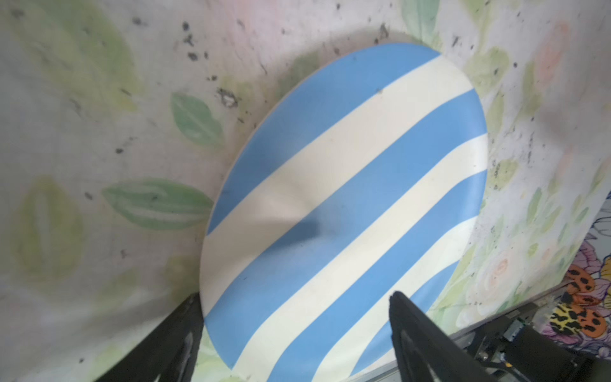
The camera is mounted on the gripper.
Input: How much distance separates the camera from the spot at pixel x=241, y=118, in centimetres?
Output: I'd estimate 8.6 cm.
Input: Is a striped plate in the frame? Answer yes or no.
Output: Yes.
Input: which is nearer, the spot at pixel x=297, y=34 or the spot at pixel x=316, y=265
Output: Pretty sure it's the spot at pixel x=297, y=34.
